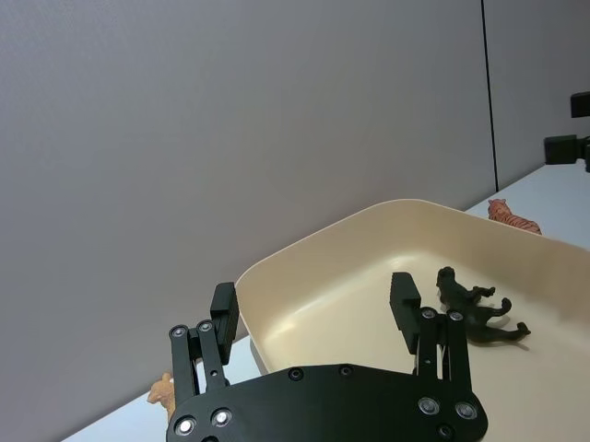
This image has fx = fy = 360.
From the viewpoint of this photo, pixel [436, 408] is 106 mm away.
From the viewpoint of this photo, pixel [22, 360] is 312 mm away.
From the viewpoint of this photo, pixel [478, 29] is 464 mm away.
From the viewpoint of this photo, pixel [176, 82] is 324 mm away.
